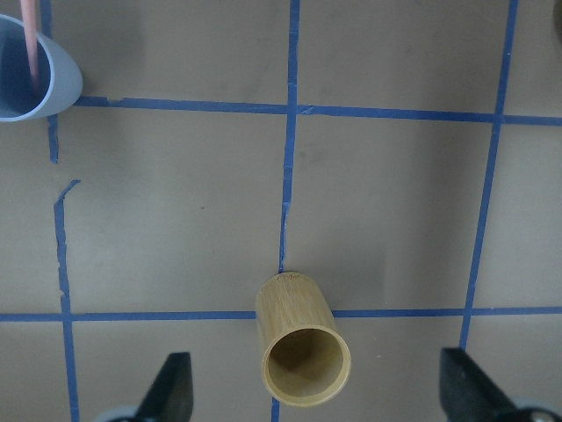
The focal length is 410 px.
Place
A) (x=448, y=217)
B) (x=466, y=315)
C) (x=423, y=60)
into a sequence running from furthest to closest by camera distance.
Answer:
(x=466, y=315), (x=448, y=217), (x=423, y=60)

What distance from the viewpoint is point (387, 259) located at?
487mm

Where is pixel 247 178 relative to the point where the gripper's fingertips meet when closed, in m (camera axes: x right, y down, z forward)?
(-0.054, -0.094, 0.288)

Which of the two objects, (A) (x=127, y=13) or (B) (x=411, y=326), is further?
(B) (x=411, y=326)

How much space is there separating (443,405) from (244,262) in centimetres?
34.2

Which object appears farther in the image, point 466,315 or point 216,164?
point 466,315

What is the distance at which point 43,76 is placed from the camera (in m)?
0.397

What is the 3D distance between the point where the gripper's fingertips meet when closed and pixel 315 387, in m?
0.243

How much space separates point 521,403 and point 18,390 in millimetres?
649

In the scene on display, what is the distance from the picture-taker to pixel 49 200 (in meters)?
0.430

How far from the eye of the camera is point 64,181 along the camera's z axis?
428 mm

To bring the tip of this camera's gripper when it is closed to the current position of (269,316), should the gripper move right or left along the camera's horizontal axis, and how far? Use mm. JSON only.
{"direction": "left", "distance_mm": 27}

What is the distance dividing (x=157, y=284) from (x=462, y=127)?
1.278ft

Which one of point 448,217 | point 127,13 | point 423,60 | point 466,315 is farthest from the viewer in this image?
point 466,315

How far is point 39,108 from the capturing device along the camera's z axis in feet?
1.041

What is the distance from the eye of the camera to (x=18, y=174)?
0.421 m

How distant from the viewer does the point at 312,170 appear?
0.453m

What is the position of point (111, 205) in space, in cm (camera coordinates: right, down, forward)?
(-18.9, -0.3, 43.8)

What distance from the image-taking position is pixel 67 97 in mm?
360

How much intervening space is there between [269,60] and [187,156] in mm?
133

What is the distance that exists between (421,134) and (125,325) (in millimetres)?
404

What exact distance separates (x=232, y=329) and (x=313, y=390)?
0.145m

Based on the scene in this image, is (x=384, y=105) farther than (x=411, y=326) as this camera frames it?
No

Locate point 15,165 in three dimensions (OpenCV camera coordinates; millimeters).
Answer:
(-281, -44, 419)

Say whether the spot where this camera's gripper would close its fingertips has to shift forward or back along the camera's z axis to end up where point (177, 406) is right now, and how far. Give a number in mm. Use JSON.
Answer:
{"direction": "back", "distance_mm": 34}

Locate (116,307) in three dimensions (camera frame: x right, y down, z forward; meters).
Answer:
(-0.195, 0.113, 0.465)

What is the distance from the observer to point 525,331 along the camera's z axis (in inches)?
20.92
